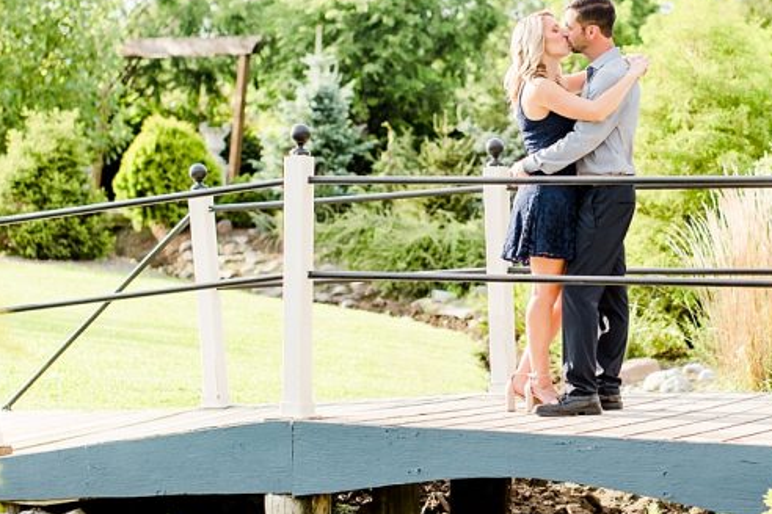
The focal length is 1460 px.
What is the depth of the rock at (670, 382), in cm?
1059.4
